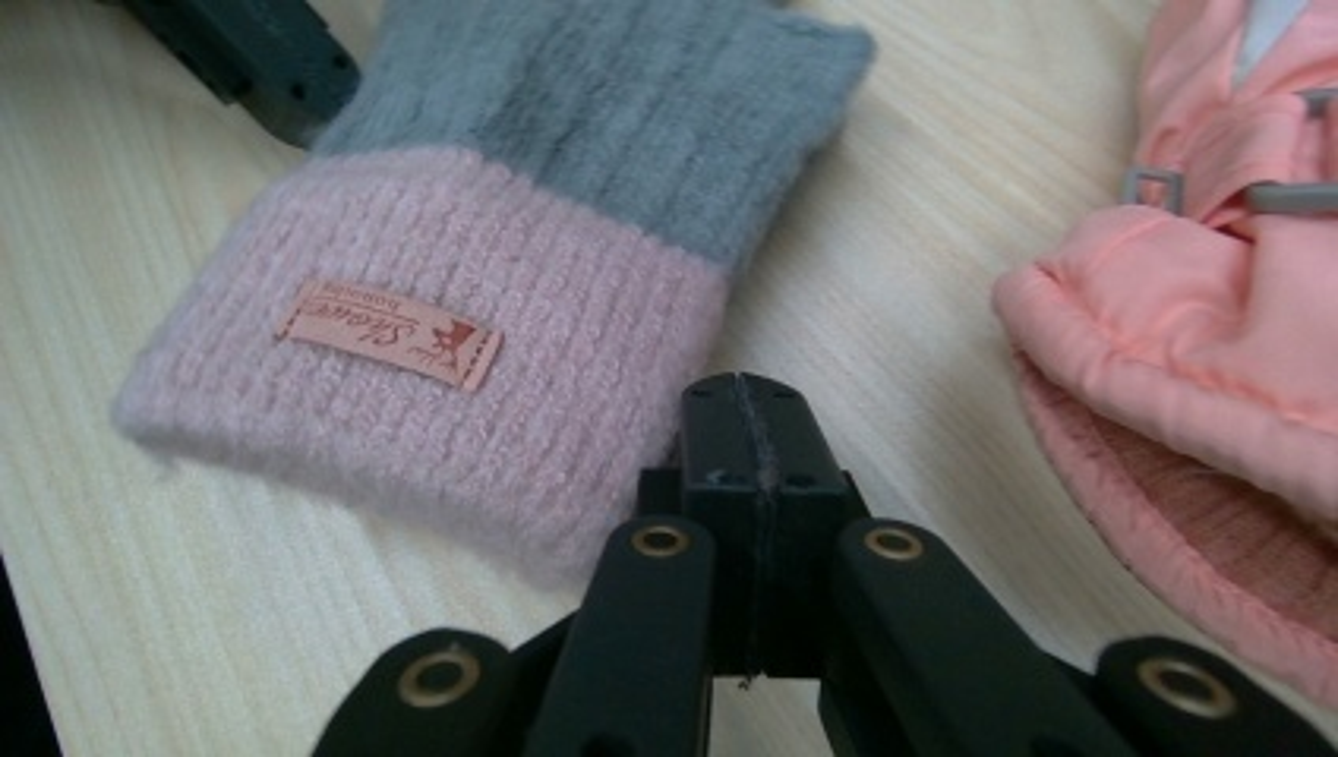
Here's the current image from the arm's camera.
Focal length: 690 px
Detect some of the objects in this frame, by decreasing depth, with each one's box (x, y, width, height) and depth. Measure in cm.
pink gray knitted glove: [114, 0, 757, 571]; 11.7 cm
pink padded glove: [994, 0, 344, 707]; 8.5 cm

